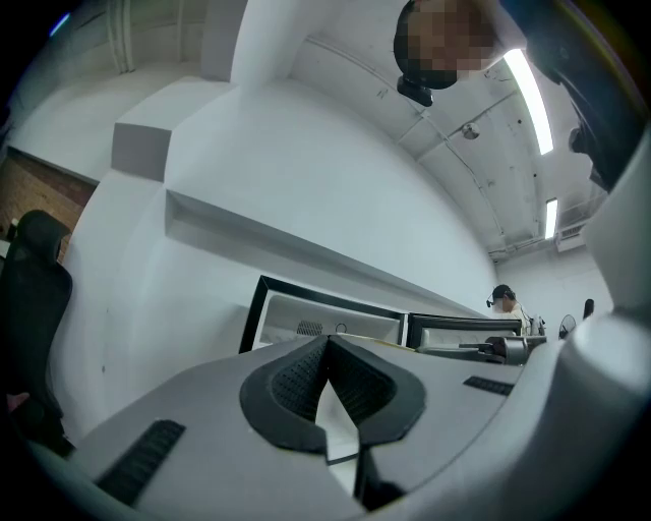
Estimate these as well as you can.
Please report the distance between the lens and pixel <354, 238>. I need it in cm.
~74.9 centimeters.

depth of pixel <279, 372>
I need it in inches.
~2.4 inches.

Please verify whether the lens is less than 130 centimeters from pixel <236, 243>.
Yes.

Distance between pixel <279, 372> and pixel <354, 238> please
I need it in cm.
~72.4 centimeters.

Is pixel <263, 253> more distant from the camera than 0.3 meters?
Yes.

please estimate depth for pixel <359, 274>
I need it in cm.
~92.9 centimeters.

